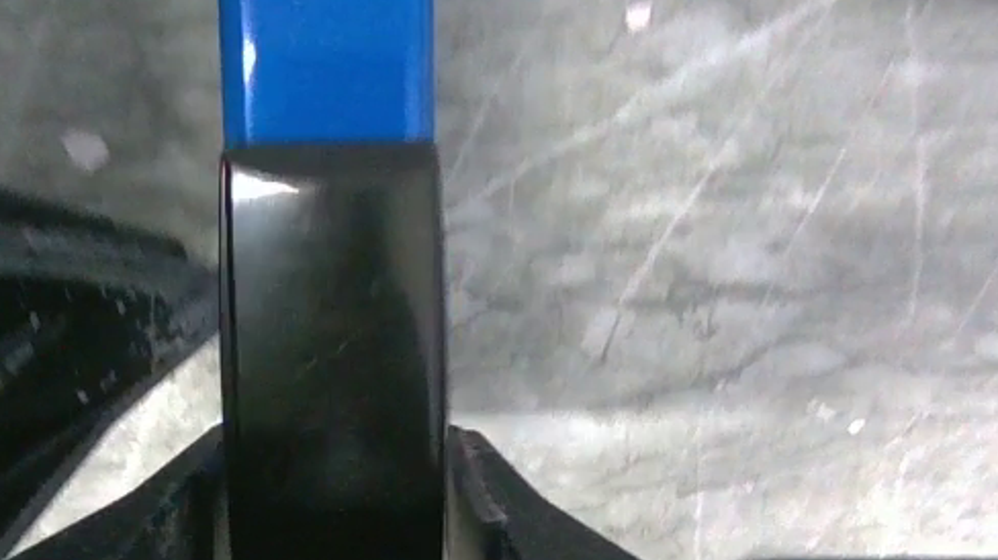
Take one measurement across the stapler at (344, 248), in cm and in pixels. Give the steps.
Physical size ≈ 2.6 cm
Endpoints: (220, 251), (443, 247)
Size in pixels = sqrt((443 - 220)^2 + (251 - 247)^2) = 223 px
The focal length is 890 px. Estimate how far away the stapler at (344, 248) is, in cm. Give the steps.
Depth = focal length * physical size / size in pixels = 890 * 2.6 / 223 = 10.4 cm
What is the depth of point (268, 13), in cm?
10.2
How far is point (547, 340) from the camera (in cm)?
17.2
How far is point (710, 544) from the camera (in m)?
0.191
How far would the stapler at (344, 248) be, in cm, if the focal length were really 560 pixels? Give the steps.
Depth = focal length * physical size / size in pixels = 560 * 2.6 / 223 = 6.5 cm
